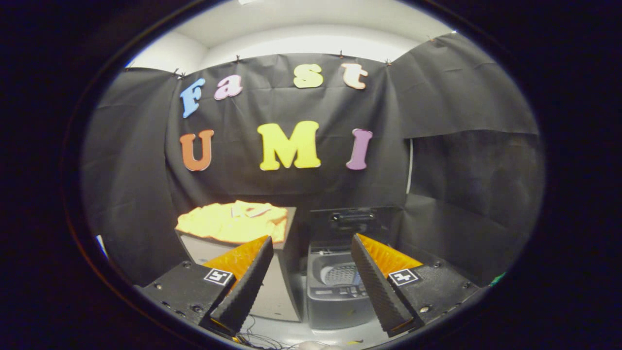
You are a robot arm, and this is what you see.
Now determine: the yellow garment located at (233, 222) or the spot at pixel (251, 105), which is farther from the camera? The spot at pixel (251, 105)
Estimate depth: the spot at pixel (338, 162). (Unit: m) 0.96 meters
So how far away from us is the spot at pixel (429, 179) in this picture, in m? 0.76 meters
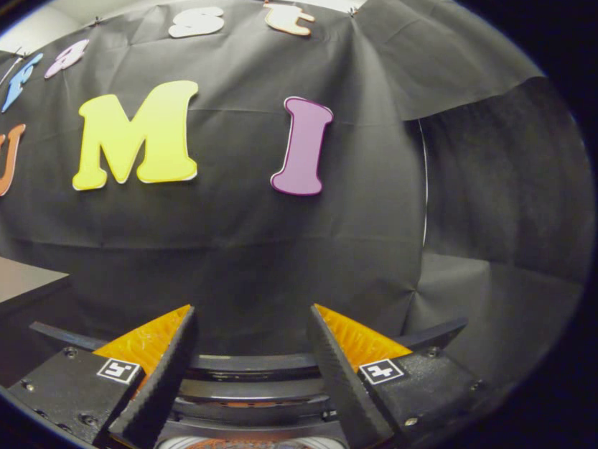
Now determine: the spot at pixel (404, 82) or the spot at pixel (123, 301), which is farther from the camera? The spot at pixel (404, 82)
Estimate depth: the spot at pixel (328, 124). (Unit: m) 0.49 meters
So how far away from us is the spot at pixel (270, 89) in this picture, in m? 0.43 meters
